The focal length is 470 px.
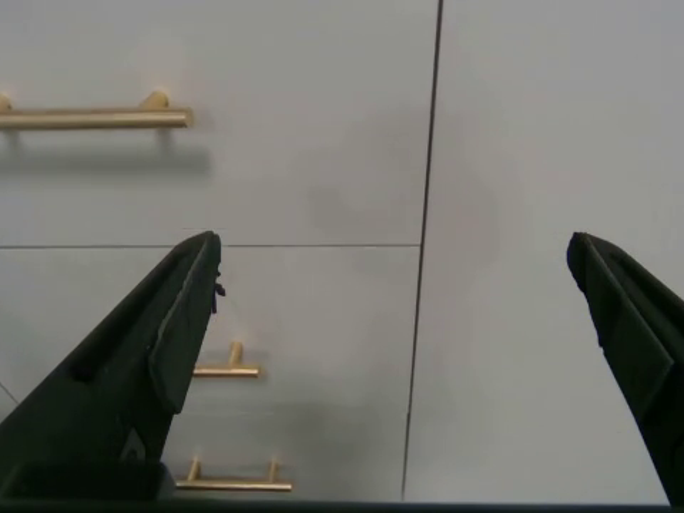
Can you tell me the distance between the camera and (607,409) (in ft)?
1.709

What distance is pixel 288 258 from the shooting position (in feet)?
1.176

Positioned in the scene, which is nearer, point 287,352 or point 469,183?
point 469,183

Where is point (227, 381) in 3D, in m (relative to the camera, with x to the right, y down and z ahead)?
(-0.115, 0.125, 0.472)

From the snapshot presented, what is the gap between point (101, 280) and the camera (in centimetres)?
37.3

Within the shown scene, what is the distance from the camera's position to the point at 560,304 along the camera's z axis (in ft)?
1.297

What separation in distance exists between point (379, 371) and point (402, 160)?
0.781ft

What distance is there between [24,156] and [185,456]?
1.441 ft

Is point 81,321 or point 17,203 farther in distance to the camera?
point 81,321

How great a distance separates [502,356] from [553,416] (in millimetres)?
151

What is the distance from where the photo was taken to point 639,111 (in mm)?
274

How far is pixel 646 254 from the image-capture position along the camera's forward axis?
0.355 metres

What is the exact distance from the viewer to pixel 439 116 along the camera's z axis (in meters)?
0.279

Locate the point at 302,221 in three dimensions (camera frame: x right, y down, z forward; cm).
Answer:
(-2.8, -2.5, 33.5)

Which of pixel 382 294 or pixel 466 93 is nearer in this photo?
pixel 466 93

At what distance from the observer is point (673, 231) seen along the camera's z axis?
0.339 m

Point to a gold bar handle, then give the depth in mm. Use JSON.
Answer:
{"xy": [52, 117], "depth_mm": 254}

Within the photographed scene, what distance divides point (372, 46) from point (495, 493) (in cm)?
65.9
